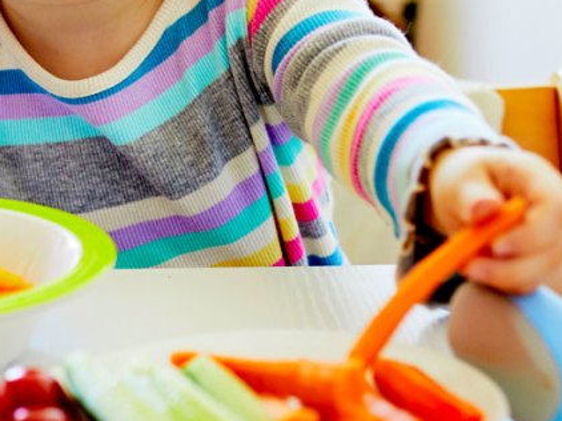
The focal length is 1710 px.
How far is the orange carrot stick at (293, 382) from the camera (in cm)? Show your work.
Edge pixels: (220, 363), (364, 373)
True span ~ 5.7 cm
Span in pixels = sqrt((364 - 220)**2 + (373 - 363)**2) = 144 px
Distance from the camera = focal length * true span / span in pixels = 1710 * 5.7 / 144 = 67.7 cm
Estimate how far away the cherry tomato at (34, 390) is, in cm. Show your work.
Edge pixels: (3, 389), (61, 386)
True span ~ 2.2 cm
Span in pixels = sqrt((61 - 3)**2 + (389 - 386)**2) = 58 px
Distance from the camera = focal length * true span / span in pixels = 1710 * 2.2 / 58 = 64.9 cm
